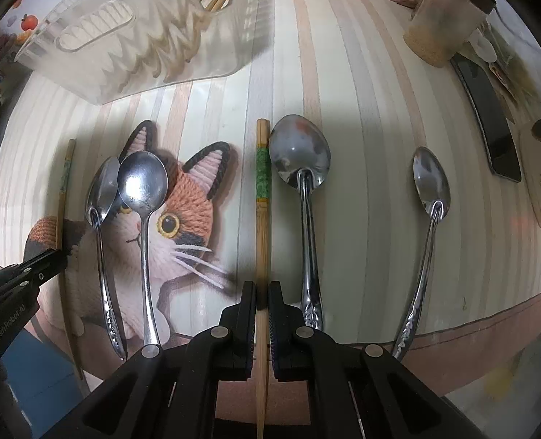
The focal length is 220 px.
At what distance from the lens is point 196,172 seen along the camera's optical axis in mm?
143

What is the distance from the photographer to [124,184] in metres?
0.129

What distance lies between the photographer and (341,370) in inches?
2.17

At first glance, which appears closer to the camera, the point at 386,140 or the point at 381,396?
the point at 381,396

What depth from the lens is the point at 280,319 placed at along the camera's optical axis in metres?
0.085

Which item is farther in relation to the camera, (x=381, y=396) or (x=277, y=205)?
(x=277, y=205)

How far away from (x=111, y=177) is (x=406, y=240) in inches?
8.88

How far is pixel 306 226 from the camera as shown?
0.417ft

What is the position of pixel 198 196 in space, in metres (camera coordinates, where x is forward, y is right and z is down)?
(0.141, -0.047, -0.016)

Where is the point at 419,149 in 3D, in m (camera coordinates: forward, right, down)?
(0.137, 0.114, -0.055)

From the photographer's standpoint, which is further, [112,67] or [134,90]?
[134,90]

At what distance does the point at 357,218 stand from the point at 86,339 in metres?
0.266

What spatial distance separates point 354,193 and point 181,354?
132 millimetres

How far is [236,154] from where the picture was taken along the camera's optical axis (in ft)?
0.469

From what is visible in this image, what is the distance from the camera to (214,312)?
5.43 inches

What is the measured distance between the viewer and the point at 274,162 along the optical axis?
0.437 ft

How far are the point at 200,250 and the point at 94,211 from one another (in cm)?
9.6
